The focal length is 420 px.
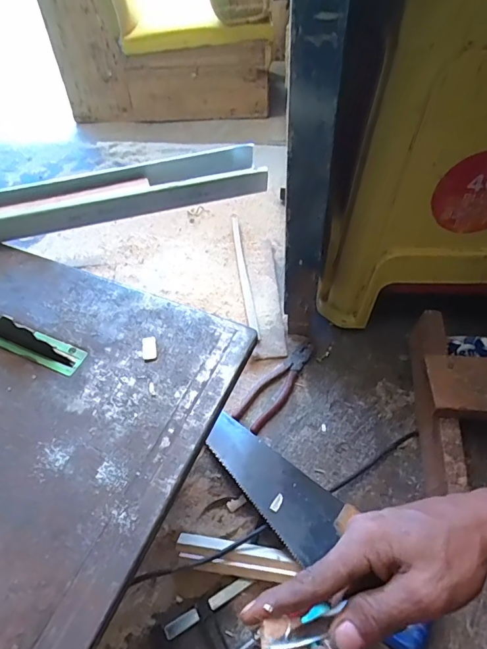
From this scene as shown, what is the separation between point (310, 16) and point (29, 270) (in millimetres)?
412

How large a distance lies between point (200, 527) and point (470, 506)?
0.373 meters

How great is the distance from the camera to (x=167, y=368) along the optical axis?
432 millimetres

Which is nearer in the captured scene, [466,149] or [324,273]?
[466,149]

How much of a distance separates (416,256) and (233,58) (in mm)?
999

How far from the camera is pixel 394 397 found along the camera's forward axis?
0.666 meters

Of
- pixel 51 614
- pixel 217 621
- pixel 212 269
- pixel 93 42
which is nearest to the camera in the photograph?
pixel 51 614

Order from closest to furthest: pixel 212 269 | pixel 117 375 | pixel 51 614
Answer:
pixel 51 614
pixel 117 375
pixel 212 269

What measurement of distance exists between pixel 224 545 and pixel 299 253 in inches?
15.49

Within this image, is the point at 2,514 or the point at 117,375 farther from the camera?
the point at 117,375

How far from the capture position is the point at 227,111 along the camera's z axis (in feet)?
4.672

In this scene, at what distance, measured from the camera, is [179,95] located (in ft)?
4.553

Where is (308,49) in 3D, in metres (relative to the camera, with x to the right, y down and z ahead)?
(0.062, -0.262, 0.402)

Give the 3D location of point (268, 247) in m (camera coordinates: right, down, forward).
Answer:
(0.050, -0.156, 0.859)

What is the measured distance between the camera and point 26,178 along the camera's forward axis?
3.445 feet

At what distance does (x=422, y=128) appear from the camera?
49.8 cm

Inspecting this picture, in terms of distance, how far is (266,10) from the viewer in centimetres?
115.2

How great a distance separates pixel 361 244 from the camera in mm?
631

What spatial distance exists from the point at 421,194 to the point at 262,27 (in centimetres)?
90.9

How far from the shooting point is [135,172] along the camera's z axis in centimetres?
59.3

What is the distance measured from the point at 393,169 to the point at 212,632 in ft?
1.970

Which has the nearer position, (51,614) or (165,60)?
(51,614)

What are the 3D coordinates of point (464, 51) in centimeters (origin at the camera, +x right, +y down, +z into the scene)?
(23.1, -28.4, 44.1)
